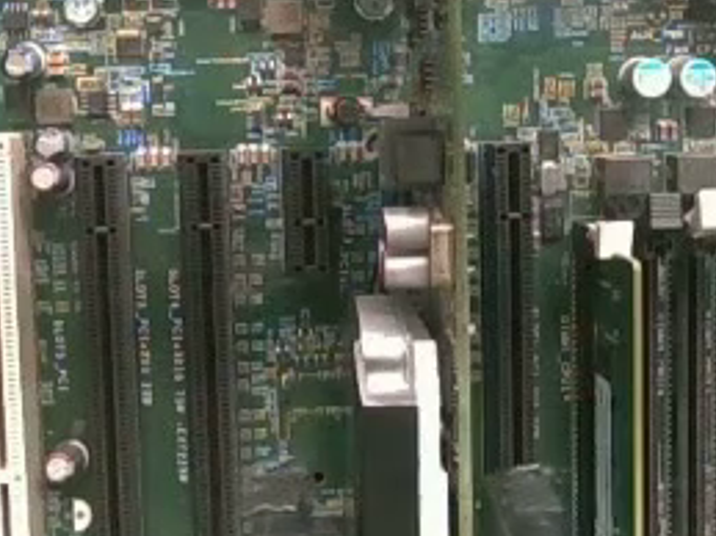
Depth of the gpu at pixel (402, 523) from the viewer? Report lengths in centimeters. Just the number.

16.2

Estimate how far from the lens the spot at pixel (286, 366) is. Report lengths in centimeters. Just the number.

22.9

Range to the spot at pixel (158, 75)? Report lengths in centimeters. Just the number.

21.8

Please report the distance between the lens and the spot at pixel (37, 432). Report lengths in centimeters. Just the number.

22.3

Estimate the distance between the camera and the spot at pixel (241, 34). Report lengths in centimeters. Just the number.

21.8

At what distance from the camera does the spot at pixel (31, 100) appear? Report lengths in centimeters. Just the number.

21.6

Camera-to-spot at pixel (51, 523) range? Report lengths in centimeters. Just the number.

22.9

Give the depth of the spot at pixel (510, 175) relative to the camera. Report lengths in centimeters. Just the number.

22.2

